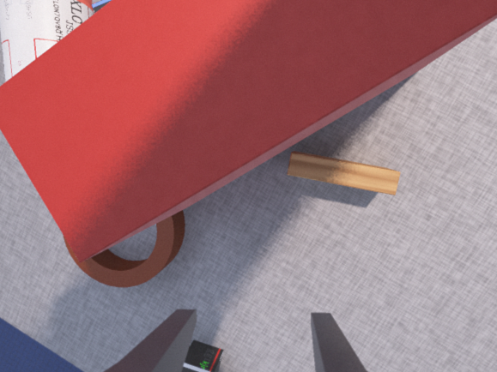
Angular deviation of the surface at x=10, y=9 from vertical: 85°
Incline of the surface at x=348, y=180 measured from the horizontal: 1°
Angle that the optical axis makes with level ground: 76°
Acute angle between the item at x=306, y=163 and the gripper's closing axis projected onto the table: 10°
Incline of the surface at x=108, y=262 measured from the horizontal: 90°
